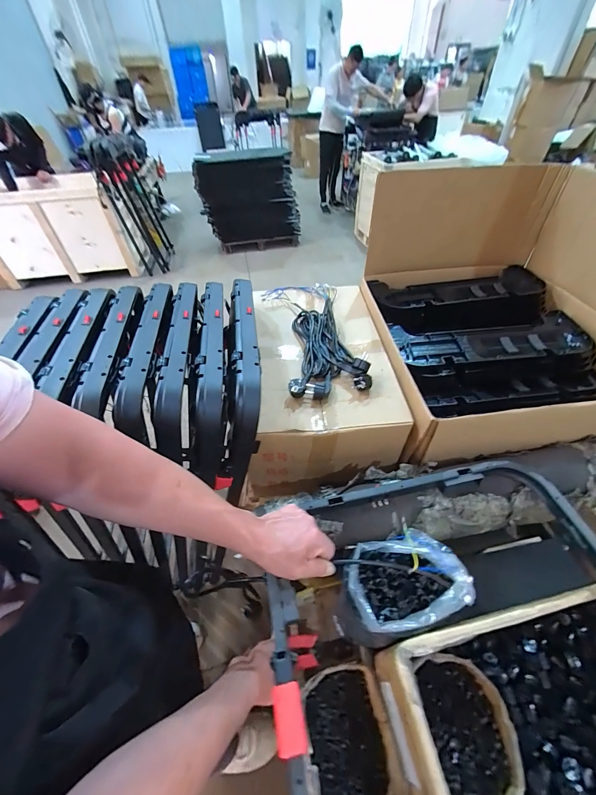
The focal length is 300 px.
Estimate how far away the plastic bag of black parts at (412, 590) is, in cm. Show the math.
Edges: (339, 625), (471, 576)
Actual size: about 22.6 cm
Apparent size = sqrt((471 - 339)^2 + (625 - 576)^2) = 141 px
Distance from the camera = focal length * actual size / apparent size = 300 * 22.6 / 141 = 48.1 cm
